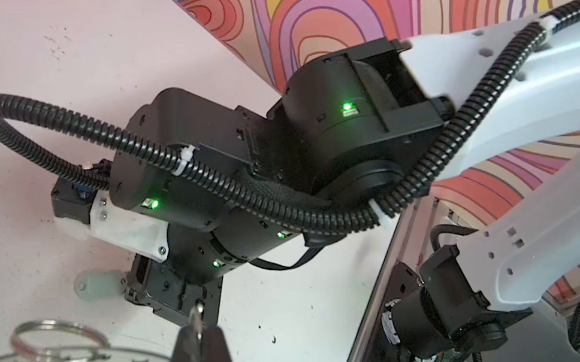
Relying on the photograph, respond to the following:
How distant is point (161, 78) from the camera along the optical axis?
1.956ft

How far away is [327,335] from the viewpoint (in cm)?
50.5

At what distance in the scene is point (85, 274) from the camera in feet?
1.22

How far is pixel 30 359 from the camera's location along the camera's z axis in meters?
0.31

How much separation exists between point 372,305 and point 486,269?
171 mm

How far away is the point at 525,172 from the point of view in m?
0.75

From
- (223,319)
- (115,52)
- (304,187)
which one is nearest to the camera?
(304,187)

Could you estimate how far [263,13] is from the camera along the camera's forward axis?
0.77 m

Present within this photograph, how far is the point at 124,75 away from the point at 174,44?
5.65 inches

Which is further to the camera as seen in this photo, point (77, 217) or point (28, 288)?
point (28, 288)

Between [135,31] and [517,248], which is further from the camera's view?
[135,31]

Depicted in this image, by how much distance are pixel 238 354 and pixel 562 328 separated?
0.59 metres

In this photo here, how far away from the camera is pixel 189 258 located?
28.9 cm

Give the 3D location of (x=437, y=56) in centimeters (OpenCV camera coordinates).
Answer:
(7.5, -6.3, 23.1)

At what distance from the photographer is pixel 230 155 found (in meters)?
0.20

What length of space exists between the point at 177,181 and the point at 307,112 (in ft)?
0.26

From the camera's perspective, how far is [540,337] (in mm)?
732

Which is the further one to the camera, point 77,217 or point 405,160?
point 77,217

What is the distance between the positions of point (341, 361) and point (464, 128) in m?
0.36

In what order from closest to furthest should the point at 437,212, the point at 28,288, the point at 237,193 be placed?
the point at 237,193, the point at 28,288, the point at 437,212

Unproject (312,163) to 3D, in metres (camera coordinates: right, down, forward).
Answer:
(0.010, -0.010, 0.218)

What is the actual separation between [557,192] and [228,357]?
36.5cm

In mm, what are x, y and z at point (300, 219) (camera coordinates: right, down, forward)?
(3, 16, 205)
